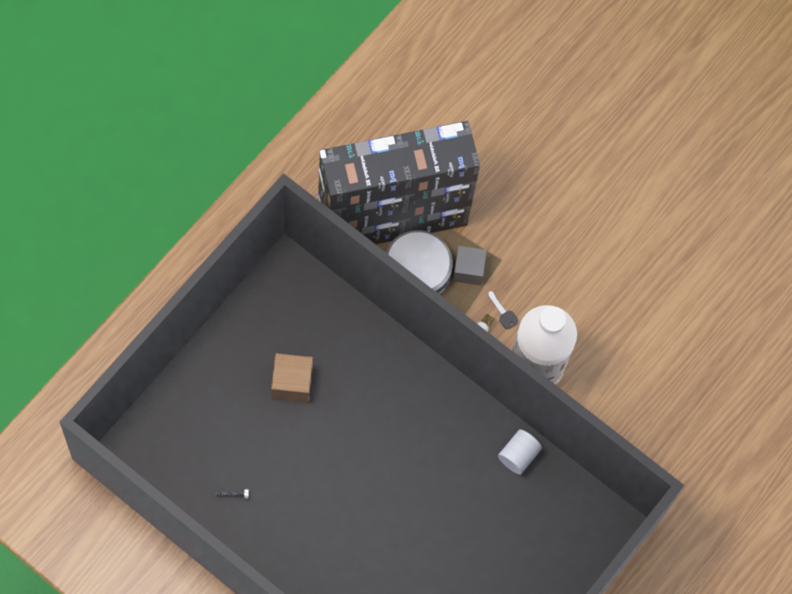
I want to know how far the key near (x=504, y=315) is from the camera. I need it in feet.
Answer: 9.5 feet
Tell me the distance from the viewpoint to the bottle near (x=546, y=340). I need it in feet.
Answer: 8.9 feet
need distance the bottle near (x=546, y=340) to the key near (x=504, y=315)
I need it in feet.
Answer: 0.6 feet
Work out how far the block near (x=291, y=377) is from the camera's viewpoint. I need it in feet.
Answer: 9.2 feet
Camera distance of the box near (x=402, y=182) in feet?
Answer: 8.9 feet
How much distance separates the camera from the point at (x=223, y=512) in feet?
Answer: 9.2 feet
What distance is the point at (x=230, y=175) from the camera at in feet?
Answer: 12.4 feet
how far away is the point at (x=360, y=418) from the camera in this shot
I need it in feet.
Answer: 9.3 feet
